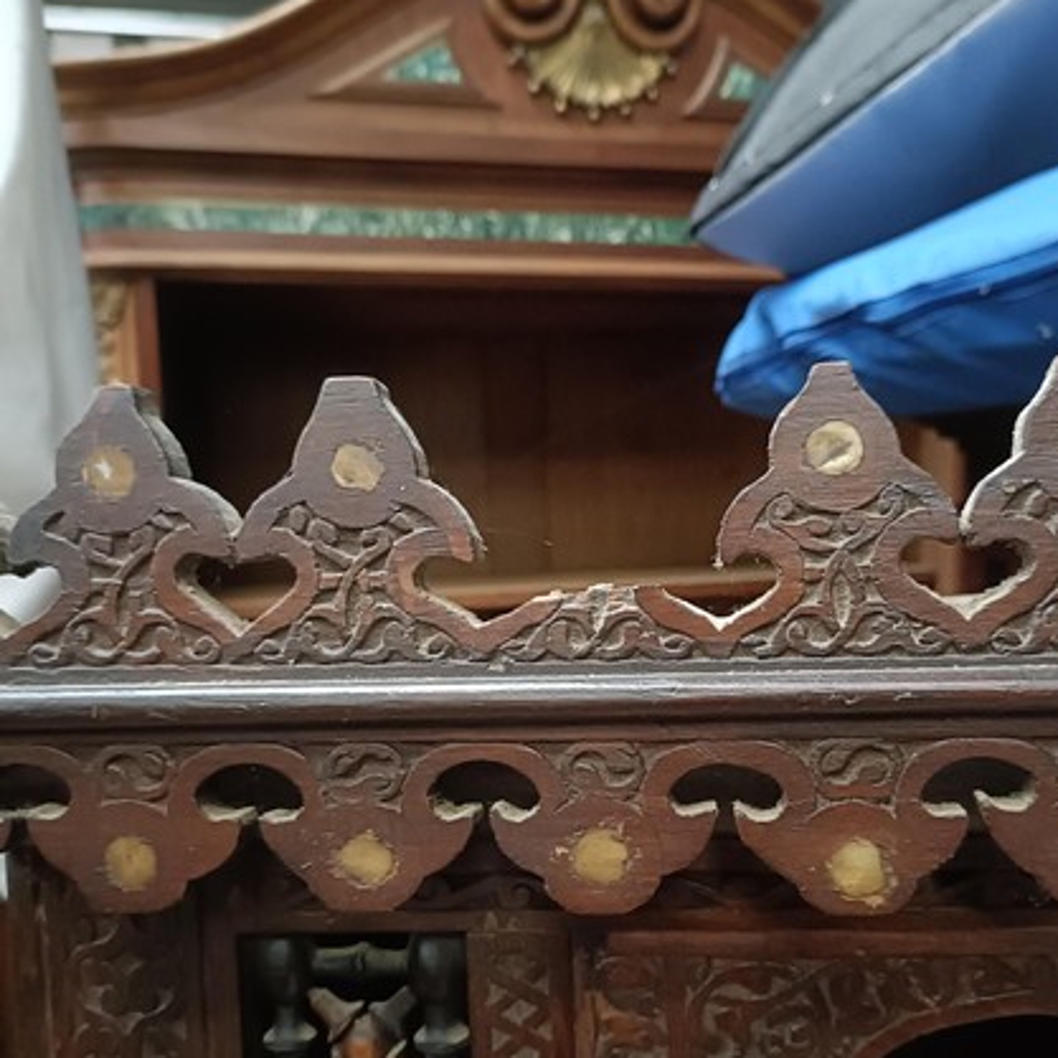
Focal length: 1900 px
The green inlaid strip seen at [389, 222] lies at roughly 6.1 feet from the camera.
